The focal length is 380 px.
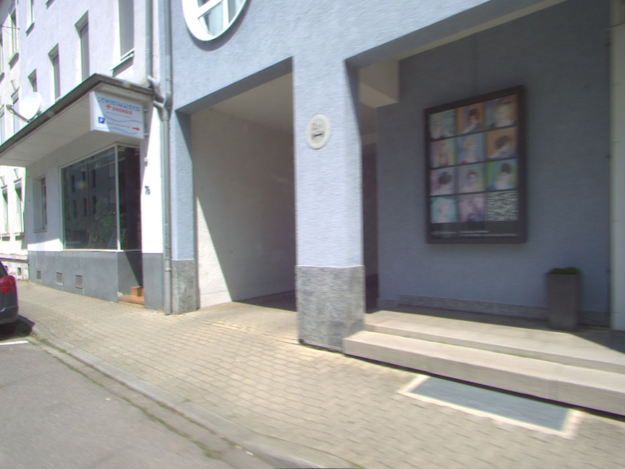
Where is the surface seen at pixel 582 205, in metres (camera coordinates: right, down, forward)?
(3.13, -0.32, 4.41)

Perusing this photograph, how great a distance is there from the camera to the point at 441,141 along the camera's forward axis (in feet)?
17.7

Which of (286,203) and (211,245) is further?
(286,203)

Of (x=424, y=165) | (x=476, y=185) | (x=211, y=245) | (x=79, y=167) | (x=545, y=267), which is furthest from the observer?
(x=79, y=167)

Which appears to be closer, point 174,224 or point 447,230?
point 447,230

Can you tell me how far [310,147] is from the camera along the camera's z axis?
492 cm

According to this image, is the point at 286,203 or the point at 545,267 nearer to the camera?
the point at 545,267

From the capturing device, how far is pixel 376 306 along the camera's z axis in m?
7.38

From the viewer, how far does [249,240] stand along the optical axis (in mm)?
8830

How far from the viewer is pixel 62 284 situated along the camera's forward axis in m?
11.3

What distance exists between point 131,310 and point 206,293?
1.49 m

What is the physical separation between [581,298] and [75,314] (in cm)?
819

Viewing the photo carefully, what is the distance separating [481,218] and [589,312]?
1.58 meters

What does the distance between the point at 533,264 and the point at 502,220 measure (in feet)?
2.10

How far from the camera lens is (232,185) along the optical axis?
27.7ft

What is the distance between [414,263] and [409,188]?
111cm

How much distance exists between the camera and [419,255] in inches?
226

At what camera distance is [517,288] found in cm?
485

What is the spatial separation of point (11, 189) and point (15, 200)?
2.46 feet

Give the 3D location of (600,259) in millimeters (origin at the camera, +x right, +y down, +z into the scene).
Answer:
(3261, 272, 4296)

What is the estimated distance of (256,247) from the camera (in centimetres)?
903

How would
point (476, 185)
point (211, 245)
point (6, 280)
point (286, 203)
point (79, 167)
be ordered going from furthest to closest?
point (79, 167) > point (286, 203) > point (211, 245) > point (6, 280) > point (476, 185)

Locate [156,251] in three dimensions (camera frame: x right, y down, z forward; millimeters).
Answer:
(-3063, 324, 7555)
